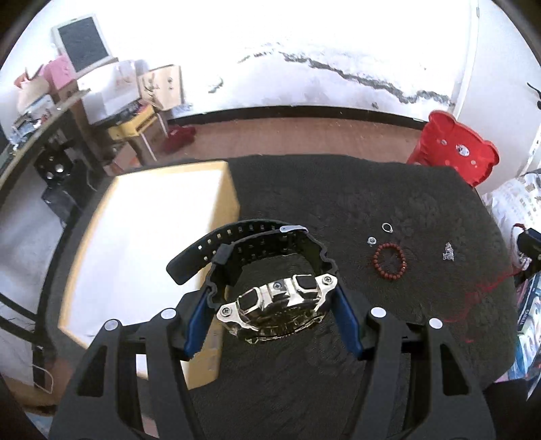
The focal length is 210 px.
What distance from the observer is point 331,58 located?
108.0 centimetres

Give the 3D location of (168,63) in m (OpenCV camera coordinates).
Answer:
(-0.773, -1.178, 1.086)

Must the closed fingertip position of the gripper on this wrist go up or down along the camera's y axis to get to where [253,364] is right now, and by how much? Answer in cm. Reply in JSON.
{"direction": "down", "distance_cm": 16.3}

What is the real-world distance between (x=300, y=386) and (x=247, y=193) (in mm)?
356

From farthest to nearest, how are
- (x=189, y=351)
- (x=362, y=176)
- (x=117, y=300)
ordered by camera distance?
(x=362, y=176), (x=117, y=300), (x=189, y=351)

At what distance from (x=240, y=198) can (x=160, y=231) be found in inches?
6.95

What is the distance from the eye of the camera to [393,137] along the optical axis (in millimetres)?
1314

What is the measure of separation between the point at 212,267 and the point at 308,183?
1.147 feet

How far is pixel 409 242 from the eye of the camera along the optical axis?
1.055ft

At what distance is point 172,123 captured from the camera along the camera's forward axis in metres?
1.527

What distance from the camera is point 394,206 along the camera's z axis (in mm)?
371

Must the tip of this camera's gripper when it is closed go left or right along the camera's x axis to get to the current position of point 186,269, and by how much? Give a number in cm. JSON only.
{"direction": "left", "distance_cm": 5.4}

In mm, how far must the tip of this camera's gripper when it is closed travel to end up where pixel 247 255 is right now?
21

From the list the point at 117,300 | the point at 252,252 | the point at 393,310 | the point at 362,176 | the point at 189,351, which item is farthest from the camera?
the point at 362,176

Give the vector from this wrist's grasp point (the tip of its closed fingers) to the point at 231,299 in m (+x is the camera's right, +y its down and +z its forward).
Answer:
(-0.059, 0.085, 0.162)

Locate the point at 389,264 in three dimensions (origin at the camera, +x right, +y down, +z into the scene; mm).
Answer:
(198, 74, 303)

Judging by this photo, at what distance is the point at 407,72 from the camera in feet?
3.352

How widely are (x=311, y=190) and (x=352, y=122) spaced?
1373 mm

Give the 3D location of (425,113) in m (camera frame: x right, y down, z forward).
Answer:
(1.333, -0.922, 1.250)

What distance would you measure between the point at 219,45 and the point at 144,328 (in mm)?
1607

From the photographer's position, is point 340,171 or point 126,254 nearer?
point 126,254

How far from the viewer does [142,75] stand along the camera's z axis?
1031 mm

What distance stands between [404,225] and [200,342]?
397 millimetres

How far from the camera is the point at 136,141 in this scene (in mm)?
1066

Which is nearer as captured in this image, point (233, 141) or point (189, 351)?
point (189, 351)

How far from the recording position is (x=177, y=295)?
0.295 m

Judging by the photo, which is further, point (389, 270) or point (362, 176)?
point (362, 176)
